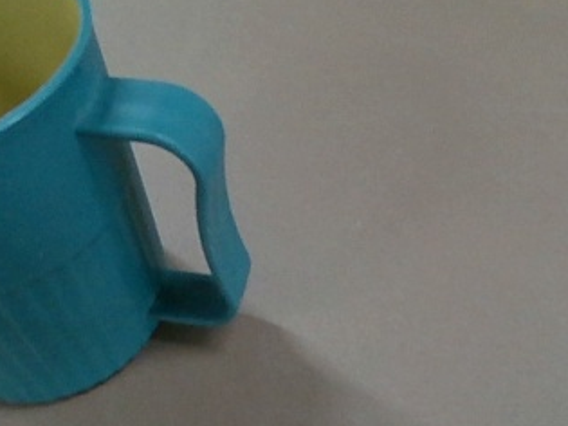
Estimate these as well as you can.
Seen from the camera, the surface at column 484, row 40 lies at a depth of 30.2 cm.
The depth of the surface at column 359, row 351 is 20.7 cm.
The distance between the lens and the surface at column 222, row 277 is 18.6 cm.
Of the surface at column 213, row 221 and the surface at column 78, row 412, the one in front from the camera's view is the surface at column 213, row 221.
From the viewpoint of this photo, the surface at column 260, row 195 is 25.4 cm away.
